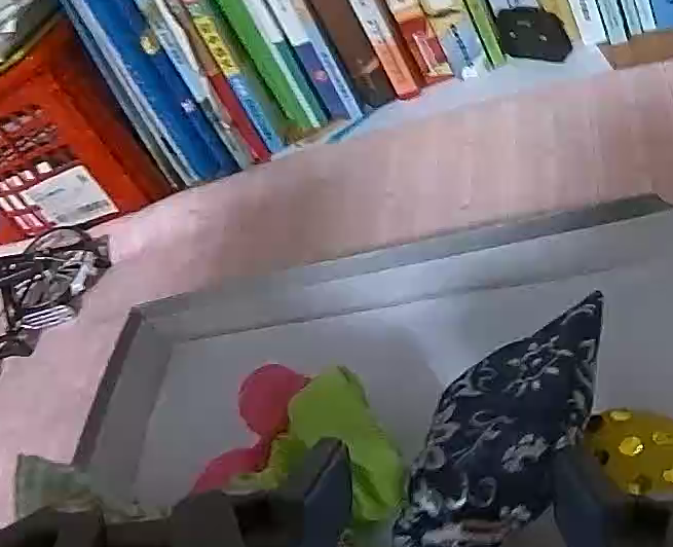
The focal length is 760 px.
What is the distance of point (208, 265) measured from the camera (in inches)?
17.00

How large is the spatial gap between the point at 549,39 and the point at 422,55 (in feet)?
0.253

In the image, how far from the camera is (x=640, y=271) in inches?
11.11

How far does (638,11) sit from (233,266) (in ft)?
0.892

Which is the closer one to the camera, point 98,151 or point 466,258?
point 466,258

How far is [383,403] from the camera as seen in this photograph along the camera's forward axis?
0.302 meters

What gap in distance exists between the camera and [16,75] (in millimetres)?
418

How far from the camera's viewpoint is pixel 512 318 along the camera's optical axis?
29.9cm

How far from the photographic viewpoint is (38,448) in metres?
0.395

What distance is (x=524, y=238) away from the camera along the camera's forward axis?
0.295 m

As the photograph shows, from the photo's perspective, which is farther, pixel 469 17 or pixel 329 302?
pixel 469 17

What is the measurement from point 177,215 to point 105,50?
0.367ft

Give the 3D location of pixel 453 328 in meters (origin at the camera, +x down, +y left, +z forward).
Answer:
(0.022, -0.048, 0.310)

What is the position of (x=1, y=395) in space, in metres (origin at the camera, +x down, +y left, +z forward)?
(0.075, 0.213, 0.447)

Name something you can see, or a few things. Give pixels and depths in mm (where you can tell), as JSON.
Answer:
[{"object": "navy floral pouch", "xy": [511, 431]}, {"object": "pale green patterned cloth", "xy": [59, 487]}, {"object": "grey shallow box", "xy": [470, 246], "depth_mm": 308}]

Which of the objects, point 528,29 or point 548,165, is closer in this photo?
point 548,165

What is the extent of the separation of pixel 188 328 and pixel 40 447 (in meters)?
0.116

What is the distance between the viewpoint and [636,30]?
405 millimetres
